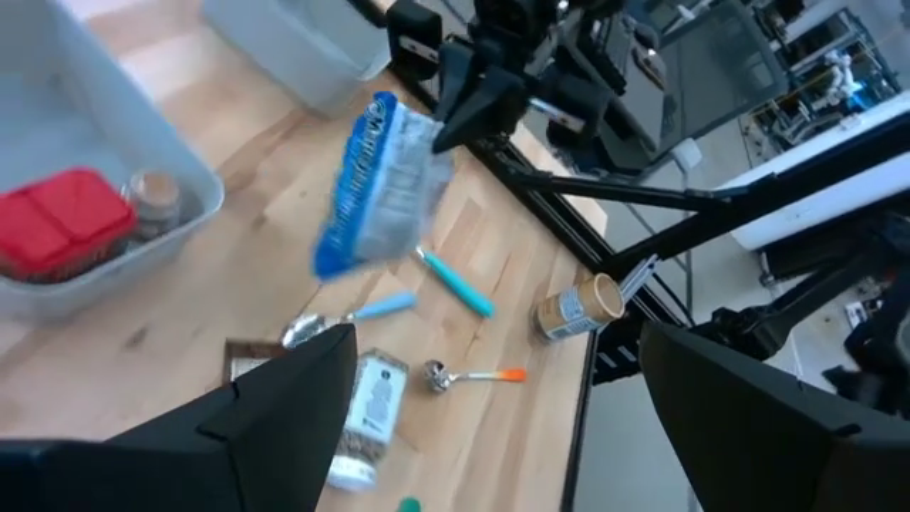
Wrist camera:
Q: If air were blown at the red-lidded container seen at (67, 218) from the outside inward toward the photo's middle, which way would the red-lidded container seen at (67, 218) be pushed, left or right?
A: right
Q: Which way should the camera turn, left or right, for the red-lidded container seen at (67, 218) to leave the frame before whatever is at the centre of the current view does?
A: right
